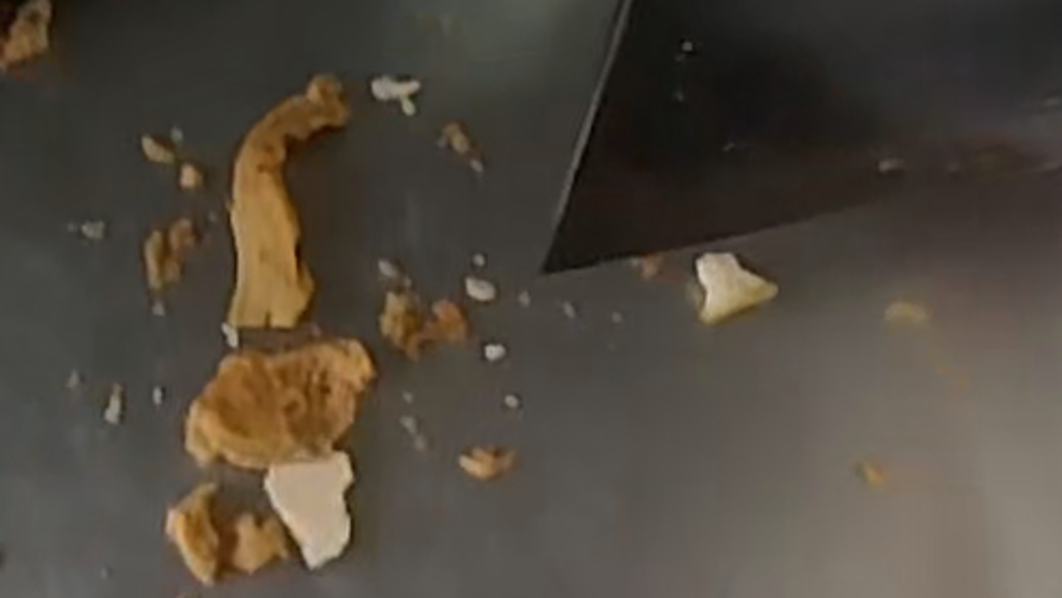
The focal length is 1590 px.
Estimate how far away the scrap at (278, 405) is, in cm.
43.1
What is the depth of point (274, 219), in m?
0.443
